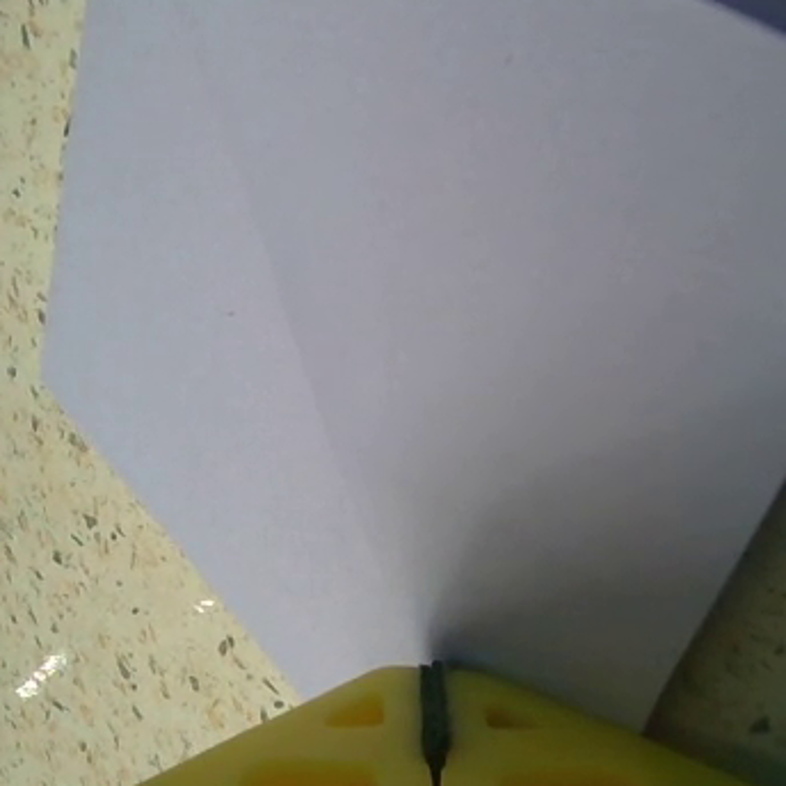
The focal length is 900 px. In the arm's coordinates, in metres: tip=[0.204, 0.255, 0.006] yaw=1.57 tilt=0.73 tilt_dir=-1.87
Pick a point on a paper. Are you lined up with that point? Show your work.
Paper: pixel (474, 257)
Going straight down, the gripper lands at: (442, 717)
Offset right in the picture ≈ 0.006 m
Offset up in the picture ≈ 0.049 m
Picture right, in the arm's axes = (cos(yaw), sin(yaw)) = (cos(1.57), sin(1.57)) = (0.001, 1.000)
Picture up, in the arm's axes = (-sin(yaw), cos(yaw)) = (-1.000, 0.001)
Move = offset right × picture right + offset up × picture up = 0.006 × (0.001, 1.000) + 0.049 × (-1.000, 0.001) = (-0.049, 0.006) m
New position = tip + move = (0.204, 0.255) + (-0.049, 0.006) = (0.155, 0.261) m
Length of the move = √((-0.049)² + 0.006²) = 0.049 m
Lined up (within 0.02 m)? 0.049 ≥ 0.02, so no
